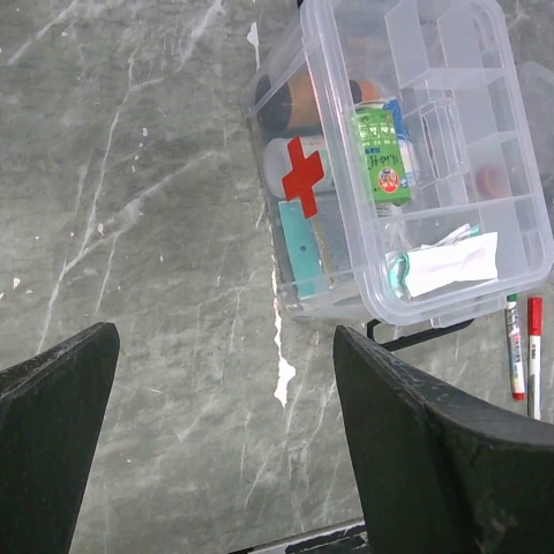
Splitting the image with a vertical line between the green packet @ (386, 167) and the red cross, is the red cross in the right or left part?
left

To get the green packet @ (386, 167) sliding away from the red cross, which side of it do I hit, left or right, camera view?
left

